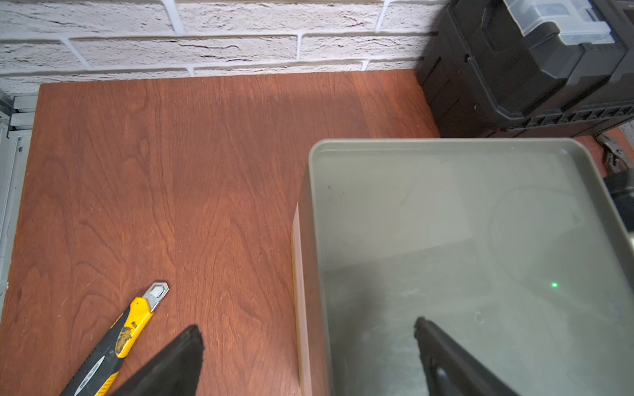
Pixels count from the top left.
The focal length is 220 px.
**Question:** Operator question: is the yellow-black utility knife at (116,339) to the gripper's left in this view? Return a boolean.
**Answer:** true

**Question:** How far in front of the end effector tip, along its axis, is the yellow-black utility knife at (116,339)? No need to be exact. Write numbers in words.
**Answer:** ninety-eight millimetres

